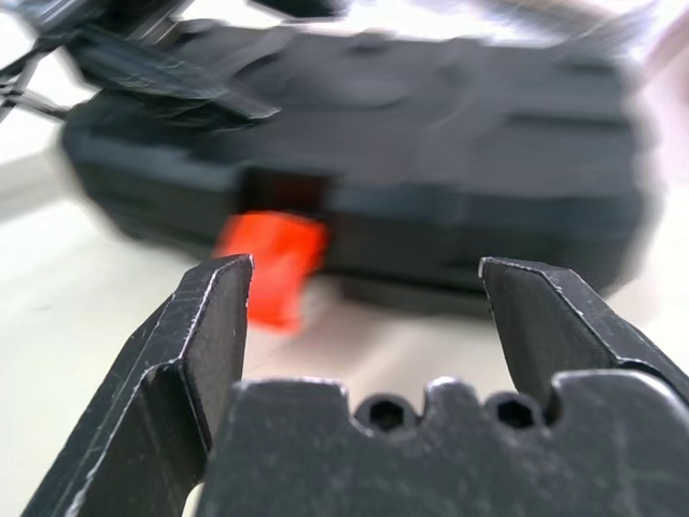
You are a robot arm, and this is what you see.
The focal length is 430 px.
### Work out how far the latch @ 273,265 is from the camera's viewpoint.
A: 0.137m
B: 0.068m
A: 0.137m

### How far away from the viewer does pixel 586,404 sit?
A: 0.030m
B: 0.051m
B: 0.051m

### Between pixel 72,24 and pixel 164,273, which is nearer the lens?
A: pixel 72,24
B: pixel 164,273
A: pixel 72,24

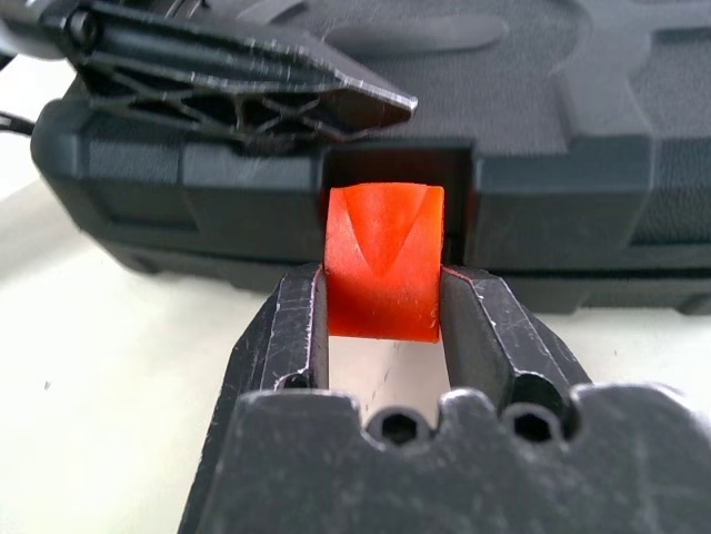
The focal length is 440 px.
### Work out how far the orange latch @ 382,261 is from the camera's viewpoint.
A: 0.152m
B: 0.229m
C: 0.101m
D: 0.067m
C: 0.101m

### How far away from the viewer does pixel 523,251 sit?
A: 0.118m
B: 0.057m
A: 0.118m

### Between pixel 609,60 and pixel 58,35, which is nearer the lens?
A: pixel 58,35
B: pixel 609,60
A: pixel 58,35

